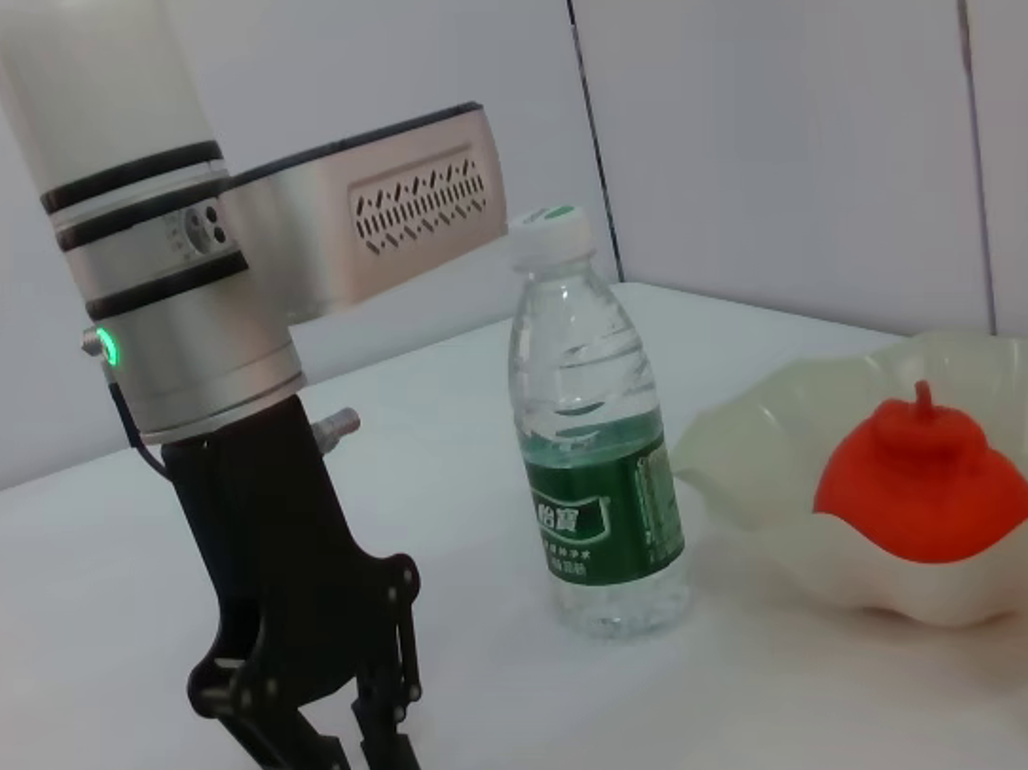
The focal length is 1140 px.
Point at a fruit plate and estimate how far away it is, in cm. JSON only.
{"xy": [755, 450], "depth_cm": 53.5}
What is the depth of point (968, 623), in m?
0.421
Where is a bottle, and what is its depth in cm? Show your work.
Location: (583, 391)
Edges: (548, 209), (628, 636)
Size in the image = √((628 - 548)² + (636 - 209)²) = 434 px
Physical size ≈ 17.6 cm
Distance from the camera = focal length · physical size / size in the image = 1140 · 17.6 / 434 = 46.2 cm
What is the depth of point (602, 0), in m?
0.955
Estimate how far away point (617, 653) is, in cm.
46.5
